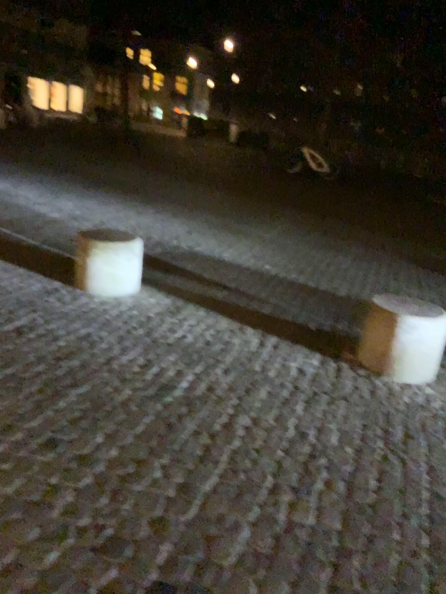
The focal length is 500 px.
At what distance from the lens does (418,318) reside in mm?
3090

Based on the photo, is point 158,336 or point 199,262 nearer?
point 158,336

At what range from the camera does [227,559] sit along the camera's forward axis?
1647 mm

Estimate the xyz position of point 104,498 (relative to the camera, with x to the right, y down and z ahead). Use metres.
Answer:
(-0.43, 0.76, 1.82)

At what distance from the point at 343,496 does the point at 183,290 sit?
246 centimetres

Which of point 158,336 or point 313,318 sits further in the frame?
point 313,318

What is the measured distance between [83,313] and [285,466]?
6.23ft

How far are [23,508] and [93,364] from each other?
1113 millimetres

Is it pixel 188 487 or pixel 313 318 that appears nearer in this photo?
pixel 188 487

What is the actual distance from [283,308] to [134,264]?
125 centimetres

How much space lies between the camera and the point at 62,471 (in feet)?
6.33

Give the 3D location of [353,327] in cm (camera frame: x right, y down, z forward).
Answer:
(100, 28, 383)

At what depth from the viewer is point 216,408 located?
255 centimetres

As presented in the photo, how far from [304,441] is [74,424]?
1.07m

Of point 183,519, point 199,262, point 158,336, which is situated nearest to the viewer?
point 183,519

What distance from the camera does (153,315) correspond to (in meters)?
3.61

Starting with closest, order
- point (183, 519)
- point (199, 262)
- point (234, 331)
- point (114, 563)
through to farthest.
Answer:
point (114, 563) → point (183, 519) → point (234, 331) → point (199, 262)

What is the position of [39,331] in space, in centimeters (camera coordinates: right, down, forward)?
(-113, 26, 308)

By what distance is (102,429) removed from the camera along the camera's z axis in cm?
222

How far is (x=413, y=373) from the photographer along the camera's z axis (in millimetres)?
3051

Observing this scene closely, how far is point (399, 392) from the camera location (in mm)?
2980

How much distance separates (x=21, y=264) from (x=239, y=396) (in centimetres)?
254

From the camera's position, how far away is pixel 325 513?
75.6 inches
